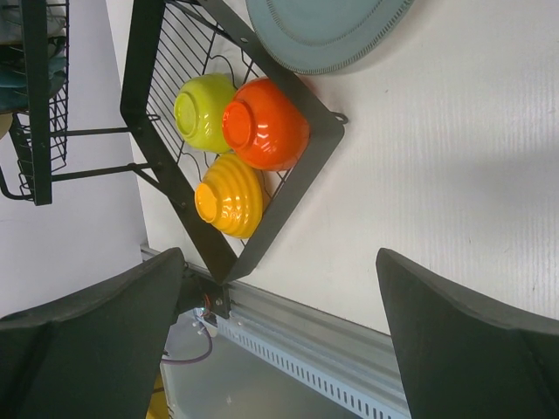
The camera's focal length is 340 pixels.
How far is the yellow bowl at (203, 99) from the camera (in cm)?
44.6
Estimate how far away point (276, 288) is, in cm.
51.6
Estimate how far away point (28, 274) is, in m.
0.75
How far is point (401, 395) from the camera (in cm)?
38.7
